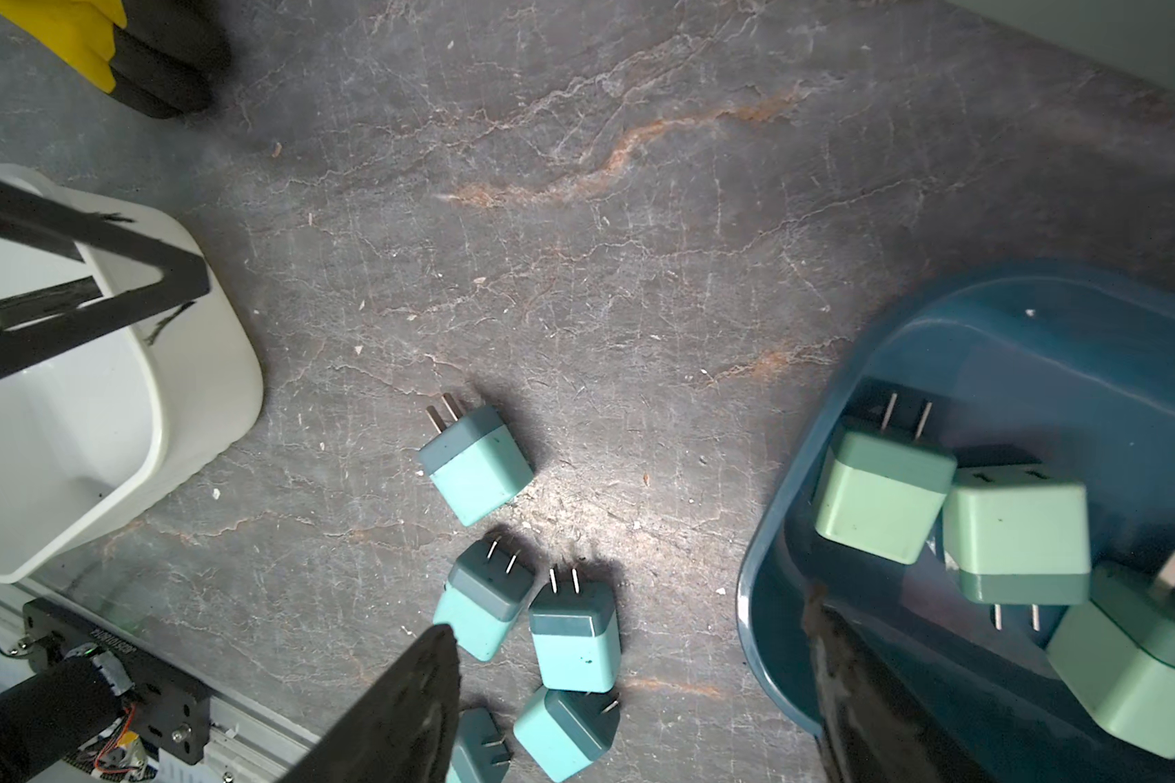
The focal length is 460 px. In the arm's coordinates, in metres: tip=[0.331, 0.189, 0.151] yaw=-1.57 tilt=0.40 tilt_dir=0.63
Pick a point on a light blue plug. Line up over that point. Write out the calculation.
Light blue plug: pixel (566, 725)
Going straight down, the gripper lands at: (701, 475)
Gap right in the picture: about -0.064 m
Gap up in the picture: about -0.126 m
Picture right, in the arm's axes = (cos(yaw), sin(yaw)) = (cos(-1.57), sin(-1.57)) = (0.001, -1.000)
Picture up, in the arm's axes = (-sin(yaw), cos(yaw)) = (1.000, 0.001)
Move = gap right * picture right + gap up * picture up = -0.064 * (0.001, -1.000) + (-0.126) * (1.000, 0.001) = (-0.126, 0.064) m
Target = tip + move = (0.331, 0.189) + (-0.126, 0.064) = (0.205, 0.253) m
Distance to move = sqrt((-0.126)^2 + 0.064^2) = 0.141 m
Lined up already (within 0.02 m)? 0.141 >= 0.02, so no
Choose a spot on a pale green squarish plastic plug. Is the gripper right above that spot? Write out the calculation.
Pale green squarish plastic plug: pixel (883, 484)
Going straight down, the gripper lands at: (701, 475)
Gap right in the picture: about 0.073 m
Gap up in the picture: about 0.011 m
Picture right, in the arm's axes = (cos(yaw), sin(yaw)) = (cos(-1.57), sin(-1.57)) = (0.001, -1.000)
Picture up, in the arm's axes = (-sin(yaw), cos(yaw)) = (1.000, 0.001)
Move = gap right * picture right + gap up * picture up = 0.073 * (0.001, -1.000) + 0.011 * (1.000, 0.001) = (0.011, -0.073) m
Target = tip + move = (0.331, 0.189) + (0.011, -0.073) = (0.342, 0.116) m
Distance to move = sqrt(0.011^2 + (-0.073)^2) = 0.074 m
Lined up (within 0.02 m)? 0.074 >= 0.02, so no
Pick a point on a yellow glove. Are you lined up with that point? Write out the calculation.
Yellow glove: pixel (139, 47)
Going straight down, the gripper lands at: (701, 475)
Gap right in the picture: about -0.308 m
Gap up in the picture: about 0.207 m
Picture right, in the arm's axes = (cos(yaw), sin(yaw)) = (cos(-1.57), sin(-1.57)) = (0.001, -1.000)
Picture up, in the arm's axes = (-sin(yaw), cos(yaw)) = (1.000, 0.001)
Move = gap right * picture right + gap up * picture up = -0.308 * (0.001, -1.000) + 0.207 * (1.000, 0.001) = (0.207, 0.308) m
Target = tip + move = (0.331, 0.189) + (0.207, 0.308) = (0.538, 0.497) m
Distance to move = sqrt(0.207^2 + 0.308^2) = 0.371 m
Lined up (within 0.02 m)? 0.371 >= 0.02, so no
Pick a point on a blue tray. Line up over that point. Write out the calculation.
Blue tray: pixel (1072, 369)
Going straight down, the gripper lands at: (701, 475)
Gap right in the picture: about 0.146 m
Gap up in the picture: about 0.053 m
Picture right, in the arm's axes = (cos(yaw), sin(yaw)) = (cos(-1.57), sin(-1.57)) = (0.001, -1.000)
Picture up, in the arm's axes = (-sin(yaw), cos(yaw)) = (1.000, 0.001)
Move = gap right * picture right + gap up * picture up = 0.146 * (0.001, -1.000) + 0.053 * (1.000, 0.001) = (0.053, -0.146) m
Target = tip + move = (0.331, 0.189) + (0.053, -0.146) = (0.384, 0.043) m
Distance to move = sqrt(0.053^2 + (-0.146)^2) = 0.155 m
Lined up already (within 0.02 m)? 0.155 >= 0.02, so no
